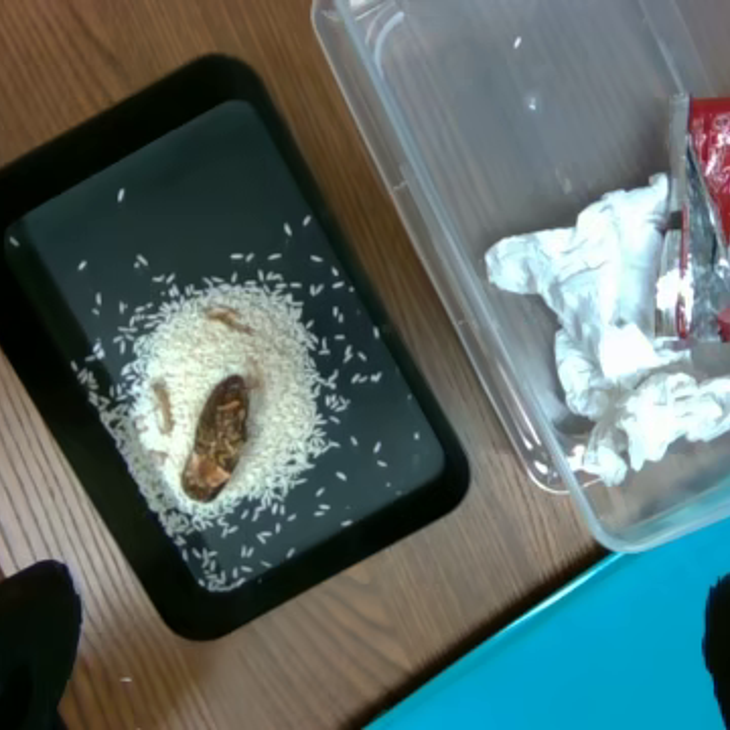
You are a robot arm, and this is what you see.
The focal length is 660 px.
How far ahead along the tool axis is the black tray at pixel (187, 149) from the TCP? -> 0.313 m.
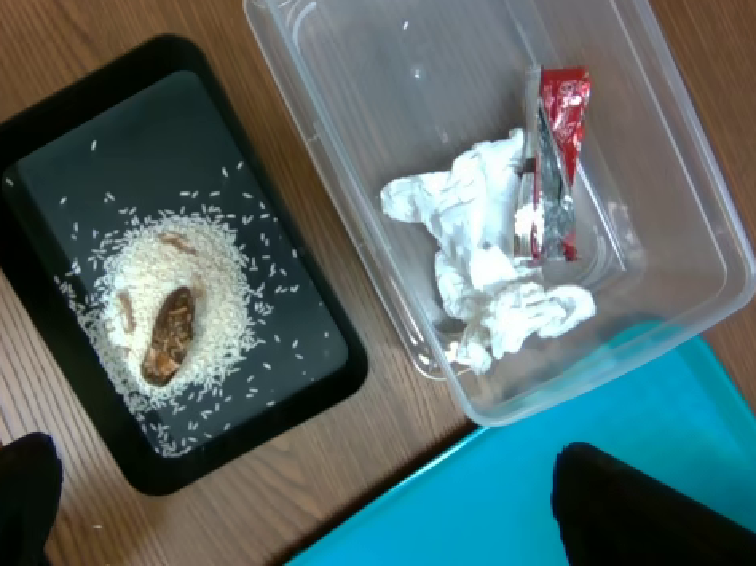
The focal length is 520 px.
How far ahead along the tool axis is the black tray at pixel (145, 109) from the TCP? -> 0.313 m.
